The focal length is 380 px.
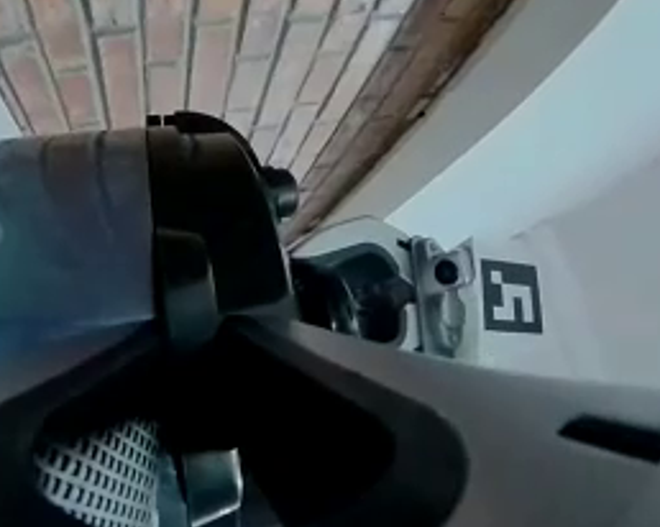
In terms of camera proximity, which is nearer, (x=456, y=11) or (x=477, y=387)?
(x=477, y=387)

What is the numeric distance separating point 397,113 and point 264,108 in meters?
0.28

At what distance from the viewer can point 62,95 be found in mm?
369

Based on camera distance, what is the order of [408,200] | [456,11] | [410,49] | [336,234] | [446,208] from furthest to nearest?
[446,208] → [408,200] → [410,49] → [456,11] → [336,234]

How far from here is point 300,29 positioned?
16.26 inches

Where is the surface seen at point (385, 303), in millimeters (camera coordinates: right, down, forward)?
(39, 29, 299)

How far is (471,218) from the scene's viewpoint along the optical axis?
1.17m

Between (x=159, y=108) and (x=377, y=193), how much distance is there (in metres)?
0.53

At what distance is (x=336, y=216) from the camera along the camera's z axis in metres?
1.08

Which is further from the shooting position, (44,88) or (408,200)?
(408,200)

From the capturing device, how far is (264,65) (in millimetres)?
454

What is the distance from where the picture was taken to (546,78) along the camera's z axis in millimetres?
461

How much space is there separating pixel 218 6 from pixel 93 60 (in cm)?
16.1

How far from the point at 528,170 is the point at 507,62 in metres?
0.41

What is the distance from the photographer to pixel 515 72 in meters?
0.50

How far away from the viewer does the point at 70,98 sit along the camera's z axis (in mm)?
379

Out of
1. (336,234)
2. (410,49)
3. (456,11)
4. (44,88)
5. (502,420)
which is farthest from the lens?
(410,49)

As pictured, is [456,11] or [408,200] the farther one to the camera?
[408,200]

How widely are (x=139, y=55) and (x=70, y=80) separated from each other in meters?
0.10

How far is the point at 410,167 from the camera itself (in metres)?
0.75

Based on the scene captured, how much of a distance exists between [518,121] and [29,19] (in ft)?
2.15

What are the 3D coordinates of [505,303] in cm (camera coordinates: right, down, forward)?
(12.1, 3.1, 28.7)

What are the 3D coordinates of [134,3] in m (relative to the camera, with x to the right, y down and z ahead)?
(-0.181, -0.250, 0.285)
